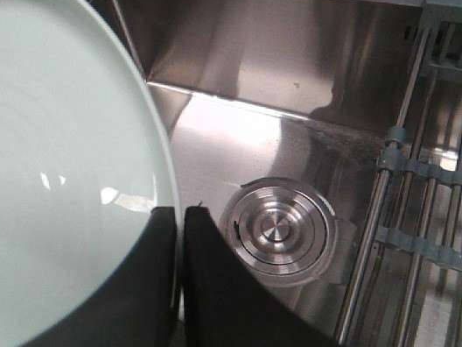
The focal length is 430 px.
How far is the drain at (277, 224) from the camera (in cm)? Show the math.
Real size ≈ 13.3 cm
Edge pixels: (239, 191), (325, 265)
Size in pixels = √((325 − 239)² + (265 − 191)²) = 113 px
Distance from the camera = focal length × real size ÷ size in pixels = 430 × 13.3 ÷ 113 = 50.6 cm
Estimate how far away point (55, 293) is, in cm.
15.9
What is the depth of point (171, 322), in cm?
10.2
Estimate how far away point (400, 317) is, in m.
0.287
